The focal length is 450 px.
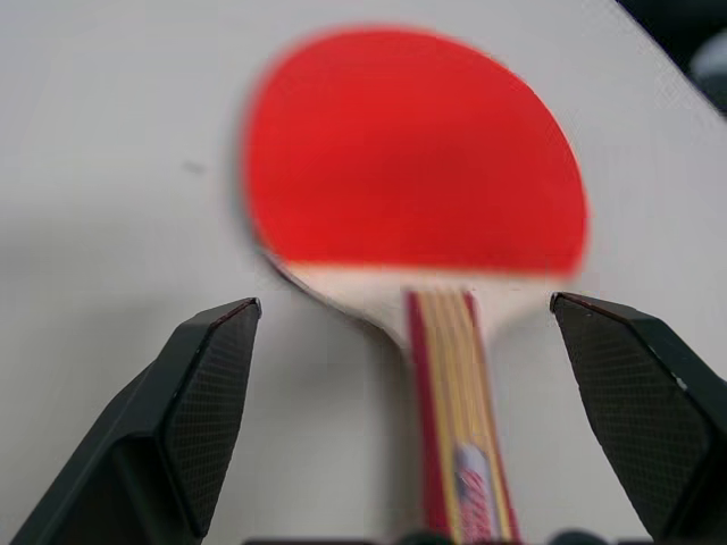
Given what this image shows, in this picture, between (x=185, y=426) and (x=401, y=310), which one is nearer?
(x=185, y=426)

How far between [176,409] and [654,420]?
0.073m

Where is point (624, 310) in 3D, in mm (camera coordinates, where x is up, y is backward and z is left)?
(-7, -84, -50)

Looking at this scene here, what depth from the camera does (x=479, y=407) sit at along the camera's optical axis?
0.490ft

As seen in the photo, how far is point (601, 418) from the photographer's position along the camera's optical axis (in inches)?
3.38

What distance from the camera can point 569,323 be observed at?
0.328 ft

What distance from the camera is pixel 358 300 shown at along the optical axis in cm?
17.5

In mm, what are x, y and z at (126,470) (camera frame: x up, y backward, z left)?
(-26, -59, 31)

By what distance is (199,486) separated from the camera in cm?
7.0

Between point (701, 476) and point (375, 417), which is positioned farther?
point (375, 417)

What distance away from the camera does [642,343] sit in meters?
0.073

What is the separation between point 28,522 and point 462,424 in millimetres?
119

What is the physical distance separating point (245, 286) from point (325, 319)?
33mm

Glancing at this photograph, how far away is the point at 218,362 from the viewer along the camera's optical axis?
79mm

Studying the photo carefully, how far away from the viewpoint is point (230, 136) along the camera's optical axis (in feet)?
0.660

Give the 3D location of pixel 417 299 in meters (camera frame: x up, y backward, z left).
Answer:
(-0.010, -0.170, -0.022)

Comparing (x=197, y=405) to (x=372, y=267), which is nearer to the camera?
(x=197, y=405)

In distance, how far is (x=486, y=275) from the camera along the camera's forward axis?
0.192m

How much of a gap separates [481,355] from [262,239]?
95mm

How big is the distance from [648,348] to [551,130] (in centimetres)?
20.2
